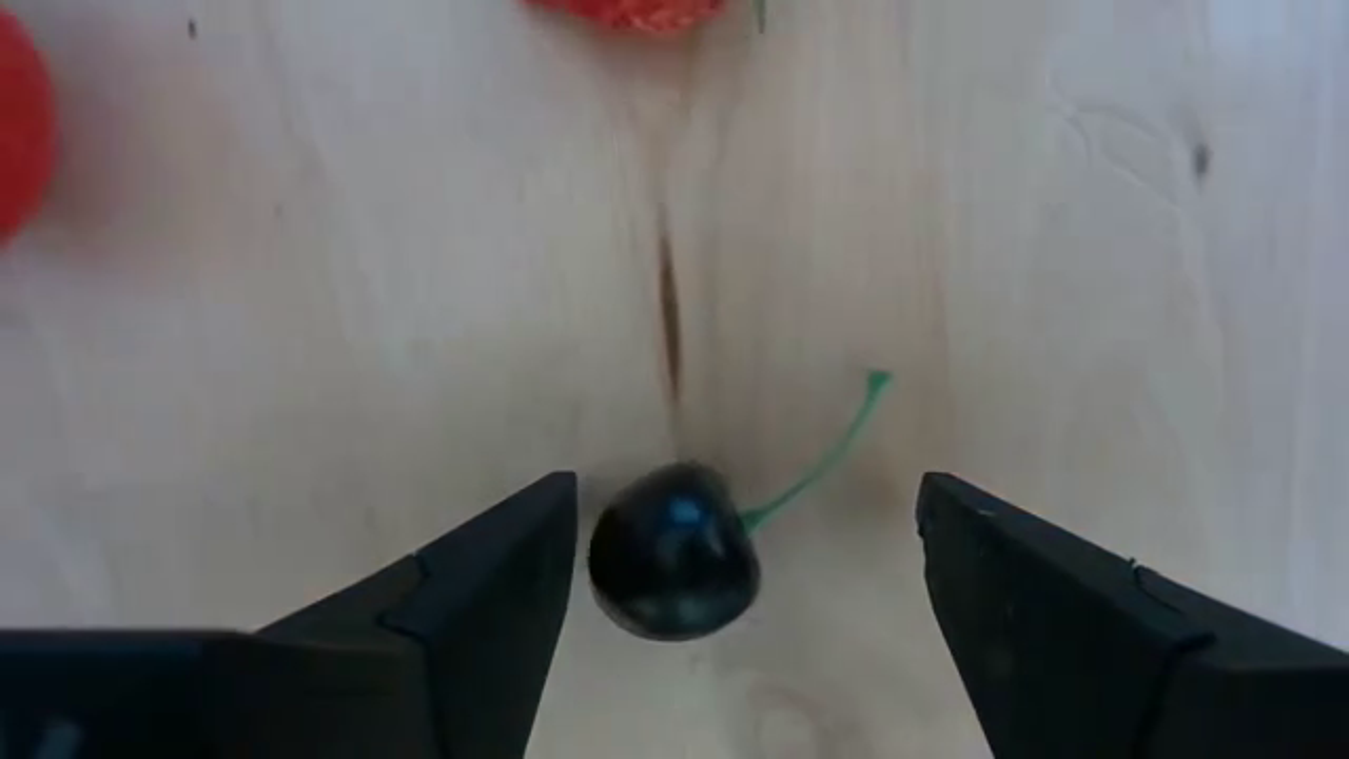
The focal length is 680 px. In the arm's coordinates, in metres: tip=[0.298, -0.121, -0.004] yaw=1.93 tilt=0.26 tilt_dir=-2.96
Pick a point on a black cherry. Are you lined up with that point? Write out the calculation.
Black cherry: pixel (673, 553)
Spot straight below the gripper: (743, 504)
Gap right in the image ≈ -0.012 m
Gap up in the image ≈ -0.005 m
Image right, in the arm's axes = (cos(yaw), sin(yaw)) = (cos(1.93), sin(1.93)) = (-0.352, 0.936)
Image up, in the arm's axes = (-sin(yaw), cos(yaw)) = (-0.936, -0.352)
Move = gap right · image right + gap up · image up = -0.012 · (-0.352, 0.936) + (-0.005) · (-0.936, -0.352) = (0.009, -0.009) m
Target = tip + move = (0.298, -0.121) + (0.009, -0.009) = (0.307, -0.130) m
Distance to move = √(0.009² + (-0.009)²) = 0.013 m
Lined up (within 0.02 m)? 0.013 < 0.02, so yes
